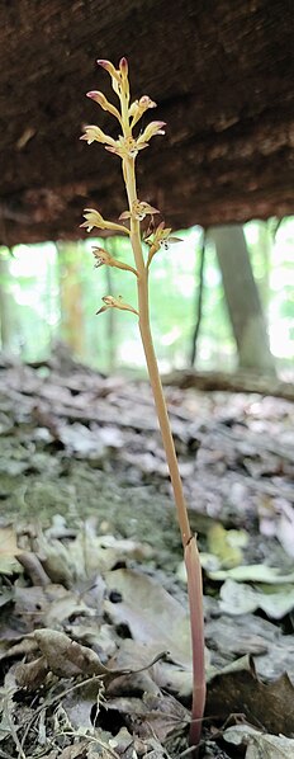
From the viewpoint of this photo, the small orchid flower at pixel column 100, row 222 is 24.9 cm away.
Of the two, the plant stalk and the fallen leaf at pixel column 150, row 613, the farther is the fallen leaf.
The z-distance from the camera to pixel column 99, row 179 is 43.9 cm.
